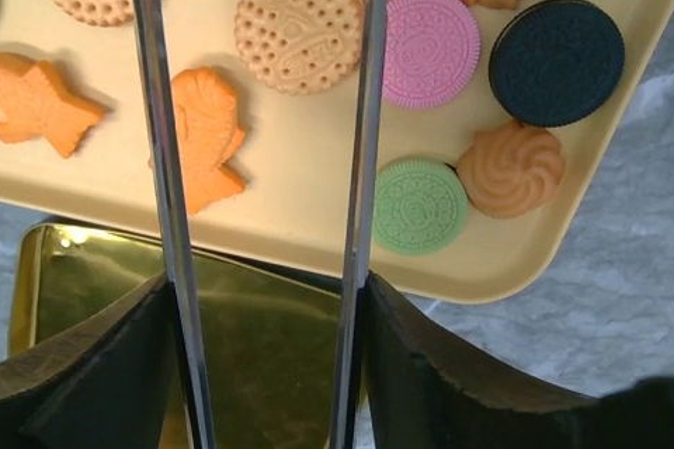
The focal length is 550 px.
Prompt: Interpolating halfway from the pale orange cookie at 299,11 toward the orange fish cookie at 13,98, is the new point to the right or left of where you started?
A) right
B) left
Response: B) left

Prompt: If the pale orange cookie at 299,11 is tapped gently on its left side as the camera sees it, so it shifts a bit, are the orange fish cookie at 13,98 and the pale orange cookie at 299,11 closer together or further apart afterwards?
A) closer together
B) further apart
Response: B) further apart

